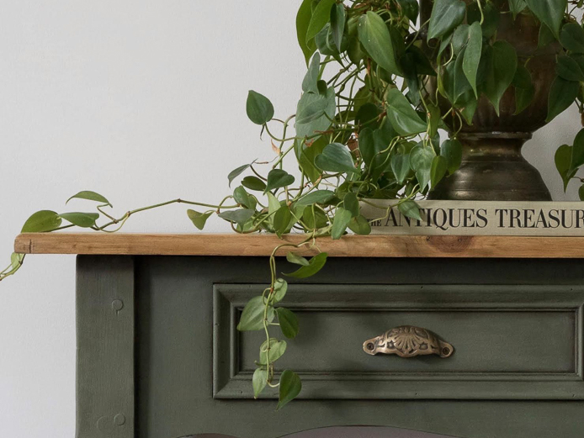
Q: Please determine how far apart the table drawer @ (453, 313) and the brass drawer pull @ (408, 343) are. Give it in mm. A rough figure will do. Just the number.
A: 55
Q: Tell me the distance between the camera and the urn pedestal base. Give it in mm. A rough figure will do. Just the number.
A: 1165
Q: Range to the brass drawer pull (mm)? A rough figure will do. Just the number.
A: 1061
Q: Kindly provide the distance between the book @ (519, 217) and the tarnished bronze urn @ (501, 125). Give it in mm. A rough figure will do. Just the number.
A: 144
Q: Estimate how far from the lens the book is. Give it in mm. A rough figure will do. Just the number.
A: 1078
Q: If you measured straight from pixel (184, 340) to the heart-shaped green leaf @ (473, 55) with a ruler, what would you get (mm)? A rough figure will do. Just the number.
A: 393
